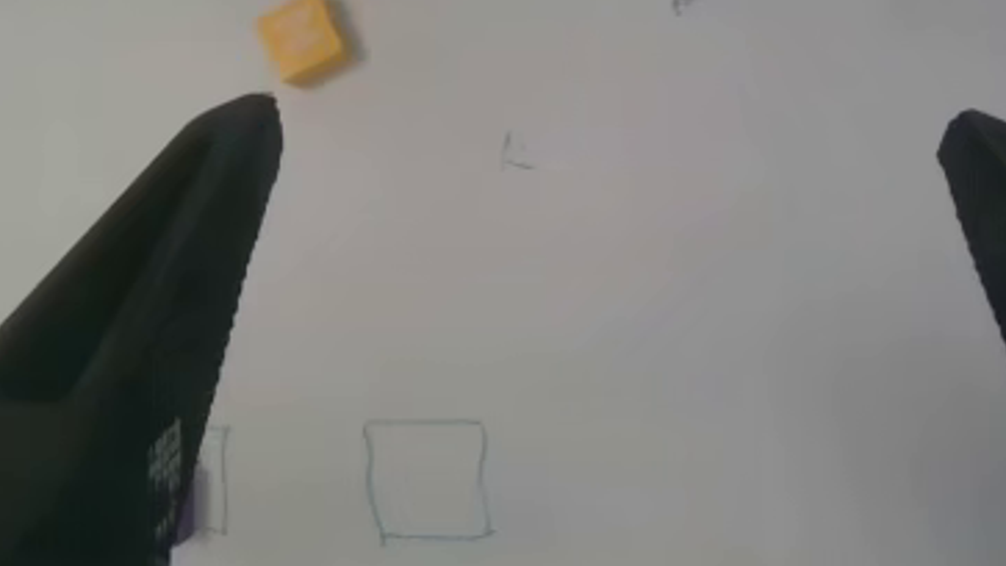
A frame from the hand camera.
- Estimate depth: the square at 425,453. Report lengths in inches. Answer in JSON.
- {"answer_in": 14.6}
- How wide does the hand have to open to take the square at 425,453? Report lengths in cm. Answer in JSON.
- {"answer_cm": 4.7}
